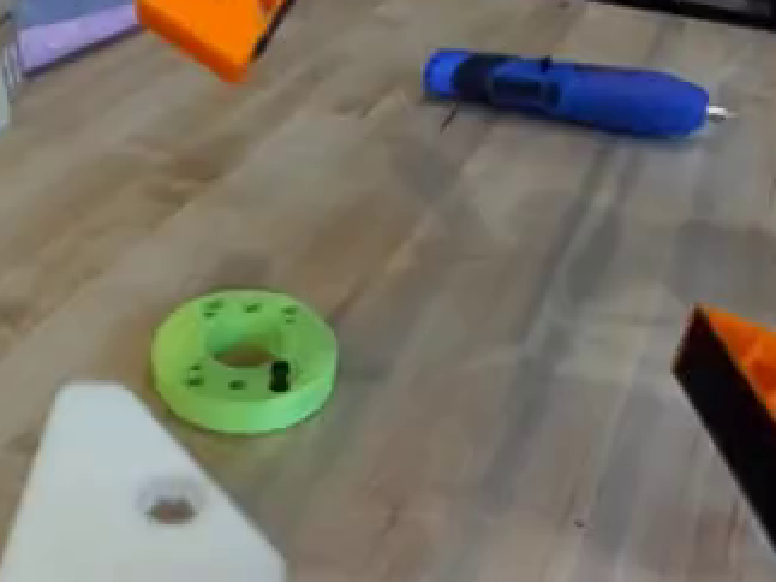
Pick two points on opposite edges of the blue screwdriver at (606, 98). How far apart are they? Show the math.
Actual size ≈ 24.3 cm
Opposite edges: (423, 77), (728, 113)
Size in pixels = sqrt((728 - 423)^2 + (113 - 77)^2) = 307 px
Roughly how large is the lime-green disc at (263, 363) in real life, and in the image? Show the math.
Actual size ≈ 8.7 cm
Opposite edges: (152, 363), (335, 363)
Size in pixels = 335 - 152 = 183 px
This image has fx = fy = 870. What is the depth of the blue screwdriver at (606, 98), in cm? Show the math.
Distance = focal length * actual size / size in pixels = 870 * 24.3 / 307 = 68.9 cm
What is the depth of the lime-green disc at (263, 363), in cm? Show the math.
Distance = focal length * actual size / size in pixels = 870 * 8.7 / 183 = 41.4 cm
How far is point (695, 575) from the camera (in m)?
0.347
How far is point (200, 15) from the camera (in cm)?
27.0
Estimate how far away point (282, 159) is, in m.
0.622
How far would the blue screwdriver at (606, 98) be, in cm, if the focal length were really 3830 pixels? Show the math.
Distance = focal length * actual size / size in pixels = 3830 * 24.3 / 307 = 303.2 cm
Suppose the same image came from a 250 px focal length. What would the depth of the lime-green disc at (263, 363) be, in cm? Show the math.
Distance = focal length * actual size / size in pixels = 250 * 8.7 / 183 = 11.9 cm
